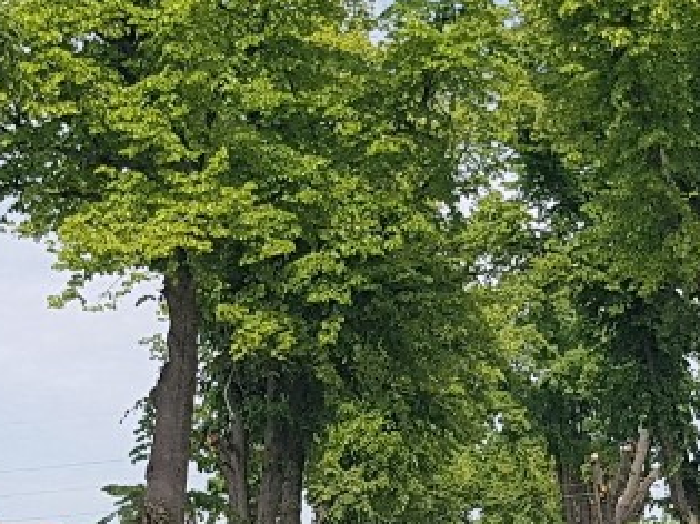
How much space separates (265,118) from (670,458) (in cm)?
1174

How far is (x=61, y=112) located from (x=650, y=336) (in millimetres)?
12190

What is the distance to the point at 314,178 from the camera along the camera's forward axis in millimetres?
32189

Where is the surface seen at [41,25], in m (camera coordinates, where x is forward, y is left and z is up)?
(29.56, 4.58, 3.49)

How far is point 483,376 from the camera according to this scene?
122 feet

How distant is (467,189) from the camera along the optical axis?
1447 inches

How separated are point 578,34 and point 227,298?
852cm

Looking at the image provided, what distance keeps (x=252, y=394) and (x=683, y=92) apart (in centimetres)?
1596

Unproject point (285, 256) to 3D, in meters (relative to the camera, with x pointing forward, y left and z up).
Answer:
(33.82, 1.10, 0.09)

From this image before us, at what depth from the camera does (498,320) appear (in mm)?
38105

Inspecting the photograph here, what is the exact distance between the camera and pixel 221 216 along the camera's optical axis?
30677 mm

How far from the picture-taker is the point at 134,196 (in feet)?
98.4

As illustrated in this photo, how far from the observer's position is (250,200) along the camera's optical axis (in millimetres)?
30467

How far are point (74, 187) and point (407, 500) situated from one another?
23842mm

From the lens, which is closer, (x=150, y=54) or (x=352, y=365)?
(x=150, y=54)

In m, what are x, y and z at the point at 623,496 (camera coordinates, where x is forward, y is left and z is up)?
(57.90, -8.01, -6.87)

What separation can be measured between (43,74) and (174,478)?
6.75m

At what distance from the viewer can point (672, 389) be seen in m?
35.5

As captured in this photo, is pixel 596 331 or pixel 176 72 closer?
pixel 176 72

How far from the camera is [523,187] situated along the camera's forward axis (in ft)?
120

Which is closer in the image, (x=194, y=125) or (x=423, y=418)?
(x=194, y=125)
